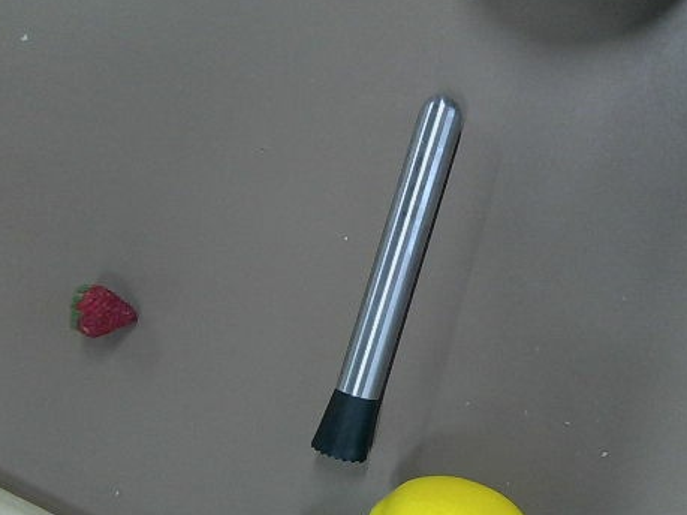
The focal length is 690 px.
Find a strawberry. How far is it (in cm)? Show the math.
Position in the image: (99, 313)
Edge pixels: (91, 336), (113, 292)
Apparent span = sqrt((113 - 91)**2 + (336 - 292)**2) = 49 px
Real span ~ 3.0 cm
Depth = focal length * real span / apparent span = 690 * 3.0 / 49 = 42.2 cm
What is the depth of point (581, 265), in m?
0.37
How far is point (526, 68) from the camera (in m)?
0.39
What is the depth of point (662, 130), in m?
0.37
